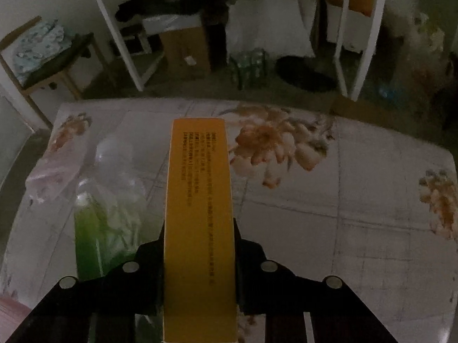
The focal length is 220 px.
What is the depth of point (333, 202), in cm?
16.2
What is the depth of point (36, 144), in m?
1.006
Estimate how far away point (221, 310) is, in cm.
7.0
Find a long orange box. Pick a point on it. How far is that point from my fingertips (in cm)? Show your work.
Where the fingertips would meet: at (206, 236), depth ≈ 12.9 cm
Long orange box: at (198, 220), depth ≈ 8.8 cm
Forward = object depth − fingertip depth = 8.8 − 12.9 = -4.1 cm
Right of the fingertips ≈ -0.4 cm
Down from the fingertips ≈ -1.8 cm
Total distance = √(forward² + right² + down²) = √((-4.1)² + (-0.4)² + (-1.8)²) = 4.5 cm
